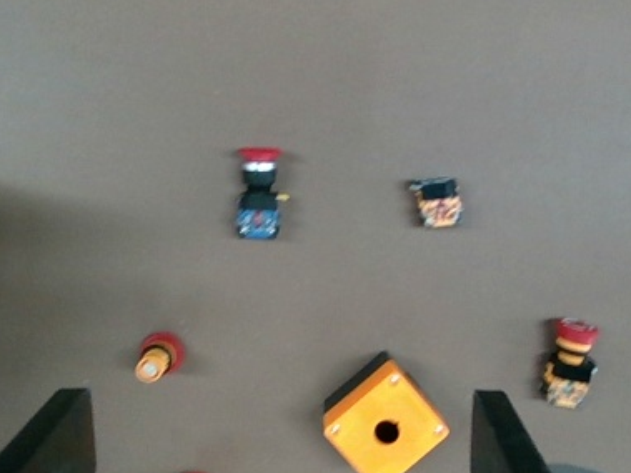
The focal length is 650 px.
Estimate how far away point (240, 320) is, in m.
0.585
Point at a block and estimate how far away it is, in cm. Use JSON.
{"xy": [382, 422], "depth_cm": 53.1}
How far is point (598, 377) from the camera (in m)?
0.602
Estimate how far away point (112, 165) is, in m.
0.573
